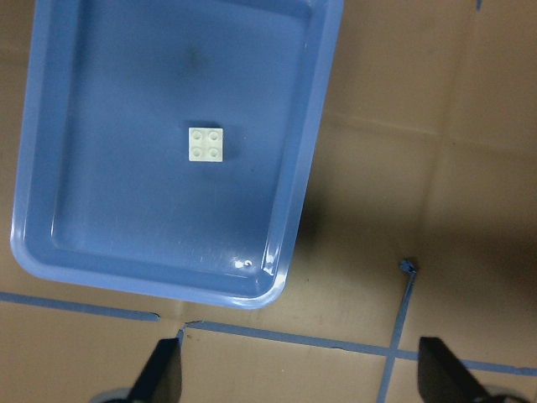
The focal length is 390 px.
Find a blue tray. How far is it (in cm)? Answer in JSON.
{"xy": [116, 211], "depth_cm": 39.5}
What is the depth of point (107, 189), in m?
0.391
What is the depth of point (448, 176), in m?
0.416
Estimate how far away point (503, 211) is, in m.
0.426
